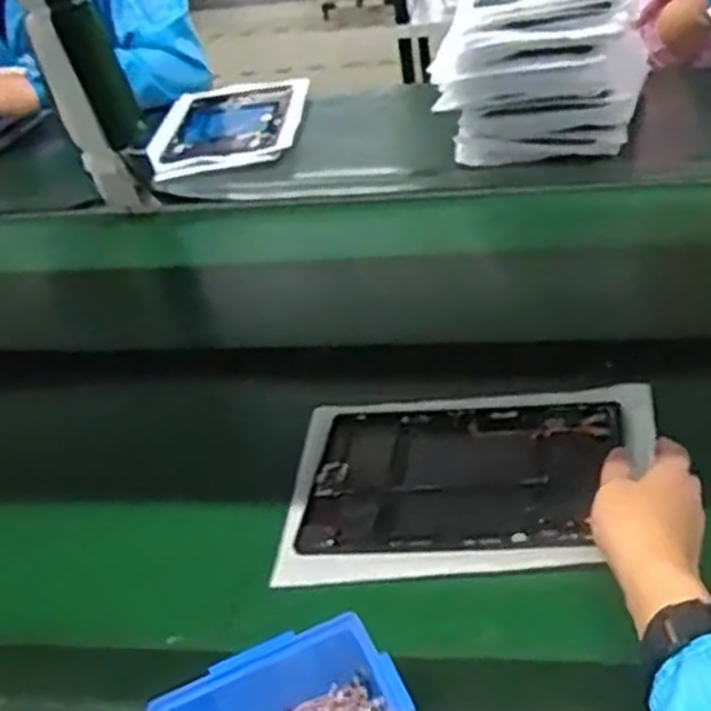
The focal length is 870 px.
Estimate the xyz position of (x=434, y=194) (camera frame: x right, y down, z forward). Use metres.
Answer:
(0.098, -0.191, 1.086)

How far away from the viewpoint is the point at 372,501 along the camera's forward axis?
63.9 centimetres

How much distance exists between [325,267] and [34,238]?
1.202 ft

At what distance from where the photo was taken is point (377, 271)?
40.39 inches

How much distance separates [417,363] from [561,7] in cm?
46.4

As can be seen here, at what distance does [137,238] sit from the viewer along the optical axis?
1.09 meters

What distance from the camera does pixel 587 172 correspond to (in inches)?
40.79

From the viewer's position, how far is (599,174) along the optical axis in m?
1.03

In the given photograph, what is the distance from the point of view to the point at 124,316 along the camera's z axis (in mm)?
1082

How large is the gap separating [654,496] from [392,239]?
575 millimetres

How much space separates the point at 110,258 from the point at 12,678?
569mm

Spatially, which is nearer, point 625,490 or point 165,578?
point 625,490

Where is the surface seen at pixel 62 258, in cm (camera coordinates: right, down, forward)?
(-32.9, -10.4, 107.2)

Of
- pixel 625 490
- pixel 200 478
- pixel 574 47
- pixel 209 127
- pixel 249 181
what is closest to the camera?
pixel 625 490

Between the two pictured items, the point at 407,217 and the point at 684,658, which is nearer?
the point at 684,658

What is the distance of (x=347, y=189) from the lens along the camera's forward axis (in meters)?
1.13

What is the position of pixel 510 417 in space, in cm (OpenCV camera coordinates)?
(12.6, 5.0, 69.9)

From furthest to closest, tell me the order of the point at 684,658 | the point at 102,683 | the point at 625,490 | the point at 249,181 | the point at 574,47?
the point at 249,181, the point at 574,47, the point at 102,683, the point at 625,490, the point at 684,658

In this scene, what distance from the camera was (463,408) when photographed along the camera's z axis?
2.367 feet

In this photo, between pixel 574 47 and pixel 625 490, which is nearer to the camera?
pixel 625 490

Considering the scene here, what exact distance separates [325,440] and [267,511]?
0.09 metres

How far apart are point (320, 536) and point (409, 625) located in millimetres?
101

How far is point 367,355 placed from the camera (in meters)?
0.84
